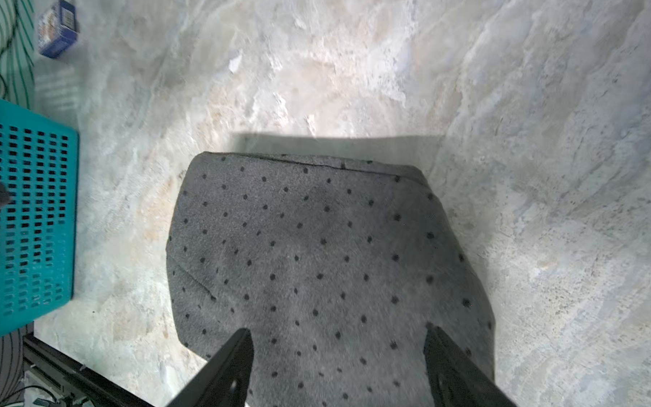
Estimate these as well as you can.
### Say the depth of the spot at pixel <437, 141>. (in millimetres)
179

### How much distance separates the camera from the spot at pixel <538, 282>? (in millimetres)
152

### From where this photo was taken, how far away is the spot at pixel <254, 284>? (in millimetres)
193

